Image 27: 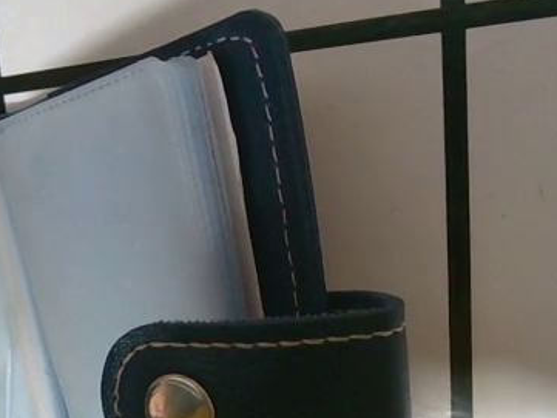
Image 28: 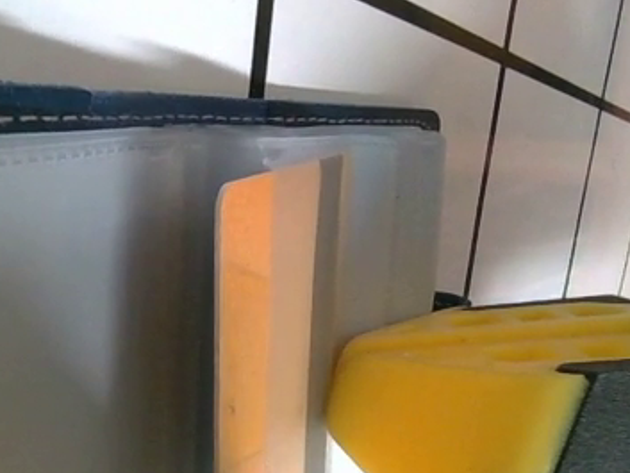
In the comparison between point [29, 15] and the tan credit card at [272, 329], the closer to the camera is point [29, 15].
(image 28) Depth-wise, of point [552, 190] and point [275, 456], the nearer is point [275, 456].
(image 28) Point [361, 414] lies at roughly 0.119 metres from the camera.
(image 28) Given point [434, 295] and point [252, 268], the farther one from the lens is point [434, 295].
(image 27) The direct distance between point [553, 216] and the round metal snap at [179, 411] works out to 0.072 metres.
